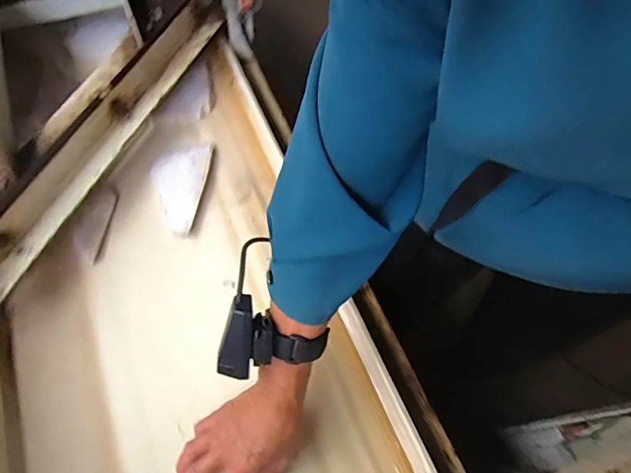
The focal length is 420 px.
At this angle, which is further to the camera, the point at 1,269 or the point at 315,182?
the point at 1,269

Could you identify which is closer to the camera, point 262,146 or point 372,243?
point 372,243

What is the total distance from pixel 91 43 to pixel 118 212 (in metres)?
0.355

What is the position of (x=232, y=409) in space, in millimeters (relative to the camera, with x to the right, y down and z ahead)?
(-84, 175, 420)

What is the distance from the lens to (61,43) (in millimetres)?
715

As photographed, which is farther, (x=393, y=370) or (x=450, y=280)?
(x=450, y=280)

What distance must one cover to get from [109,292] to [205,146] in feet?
0.822

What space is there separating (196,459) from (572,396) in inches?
36.38

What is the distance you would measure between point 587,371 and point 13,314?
1129 millimetres

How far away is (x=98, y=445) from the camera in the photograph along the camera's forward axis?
464 millimetres

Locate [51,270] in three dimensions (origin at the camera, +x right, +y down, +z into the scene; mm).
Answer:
(-338, 44, 527)

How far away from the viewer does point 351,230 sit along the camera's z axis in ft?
1.013

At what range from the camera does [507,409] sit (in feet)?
3.333

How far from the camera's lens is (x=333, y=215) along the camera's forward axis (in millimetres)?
306

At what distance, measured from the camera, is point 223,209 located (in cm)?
59.0

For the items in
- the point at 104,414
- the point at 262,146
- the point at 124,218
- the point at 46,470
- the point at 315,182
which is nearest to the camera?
the point at 315,182

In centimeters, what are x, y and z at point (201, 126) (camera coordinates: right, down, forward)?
(-17.7, -16.8, 65.1)

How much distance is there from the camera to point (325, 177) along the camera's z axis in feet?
0.970

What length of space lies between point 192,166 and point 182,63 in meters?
0.161

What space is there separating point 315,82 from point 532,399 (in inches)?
40.17

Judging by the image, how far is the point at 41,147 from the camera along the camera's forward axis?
49.5cm

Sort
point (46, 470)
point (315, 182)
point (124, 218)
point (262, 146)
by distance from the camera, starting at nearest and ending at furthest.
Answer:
point (315, 182), point (46, 470), point (124, 218), point (262, 146)

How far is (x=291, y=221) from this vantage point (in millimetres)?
314
